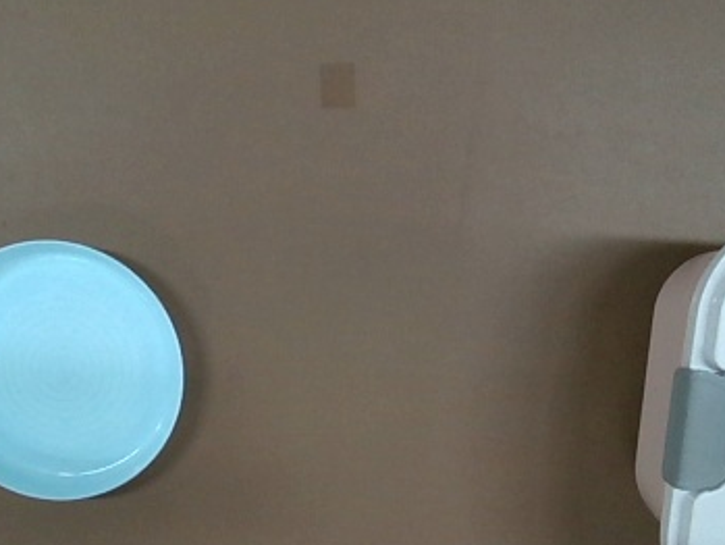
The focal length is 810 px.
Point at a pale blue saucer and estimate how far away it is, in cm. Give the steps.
Pixel: (55, 379)
Opposite edges: (54, 242), (54, 498)
Apparent size = 498 - 242 = 256 px
True size ≈ 18.1 cm
Depth = focal length * true size / apparent size = 810 * 18.1 / 256 = 57.3 cm
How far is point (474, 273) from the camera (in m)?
0.56
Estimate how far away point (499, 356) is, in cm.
57.3
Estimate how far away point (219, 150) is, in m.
0.56
